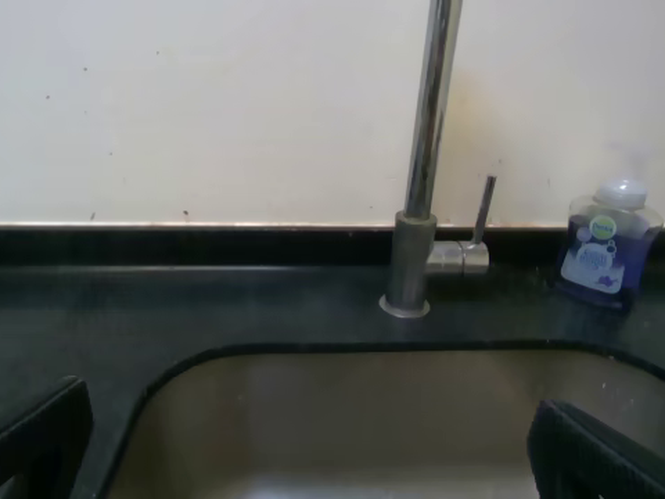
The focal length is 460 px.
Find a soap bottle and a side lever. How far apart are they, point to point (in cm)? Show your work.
Soap bottle: pixel (614, 226), depth ≈ 42.7 cm
Side lever: pixel (457, 258), depth ≈ 42.1 cm
Offset across the image ≈ 15.4 cm
Depth offset = 42.7 − 42.1 = 0.6 cm
Straight-line distance = √(offset across the image² + depth offset²) = √(15.4² + 0.6²) = 15.4 cm
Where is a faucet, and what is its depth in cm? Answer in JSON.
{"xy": [424, 257], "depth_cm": 40.6}
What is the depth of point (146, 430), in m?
0.310
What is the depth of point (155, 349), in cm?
37.2
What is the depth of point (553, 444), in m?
0.088
